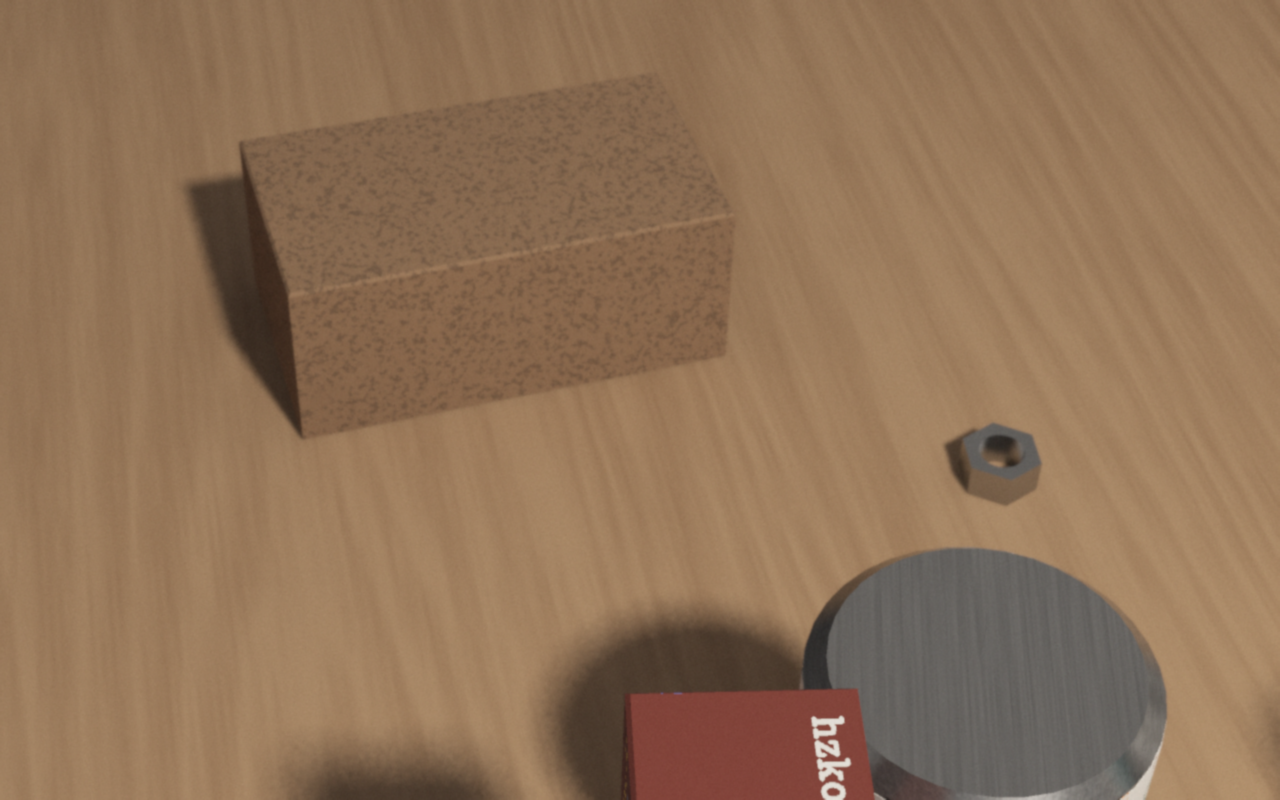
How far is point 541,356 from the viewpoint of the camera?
62.2 cm

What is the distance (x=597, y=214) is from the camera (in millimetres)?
606

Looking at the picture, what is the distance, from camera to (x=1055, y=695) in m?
0.402

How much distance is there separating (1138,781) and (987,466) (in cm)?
21.3

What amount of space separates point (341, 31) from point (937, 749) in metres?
0.436

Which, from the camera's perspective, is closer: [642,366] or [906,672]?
[906,672]

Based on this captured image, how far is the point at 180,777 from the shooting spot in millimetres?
533

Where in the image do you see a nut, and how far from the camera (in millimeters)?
(1003,451), 614 millimeters

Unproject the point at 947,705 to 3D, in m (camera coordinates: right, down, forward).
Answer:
(0.055, 0.054, 0.399)

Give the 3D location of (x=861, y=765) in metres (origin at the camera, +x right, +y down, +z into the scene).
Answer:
(0.034, 0.056, 0.342)

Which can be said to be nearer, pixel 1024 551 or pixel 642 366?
pixel 1024 551

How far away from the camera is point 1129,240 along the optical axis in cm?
68.9

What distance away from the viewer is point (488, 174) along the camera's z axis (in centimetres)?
61.8

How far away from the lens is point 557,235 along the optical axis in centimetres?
60.0

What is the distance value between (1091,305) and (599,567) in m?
0.180

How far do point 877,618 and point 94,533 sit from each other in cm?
25.5

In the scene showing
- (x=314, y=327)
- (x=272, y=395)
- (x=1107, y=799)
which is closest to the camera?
(x=1107, y=799)

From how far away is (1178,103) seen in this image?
0.741m
